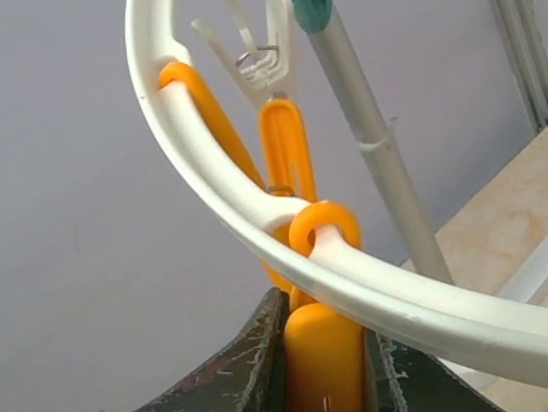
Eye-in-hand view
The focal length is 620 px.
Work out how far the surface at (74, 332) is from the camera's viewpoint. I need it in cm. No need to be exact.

Looks like 59 centimeters.

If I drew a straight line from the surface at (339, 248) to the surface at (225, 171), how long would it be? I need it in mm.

32 millimeters or so.

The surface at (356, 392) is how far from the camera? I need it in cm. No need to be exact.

I'd say 11 centimeters.

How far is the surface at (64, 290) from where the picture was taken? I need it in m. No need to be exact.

It's roughly 0.57 meters from the lens.

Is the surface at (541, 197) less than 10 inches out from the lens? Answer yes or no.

no

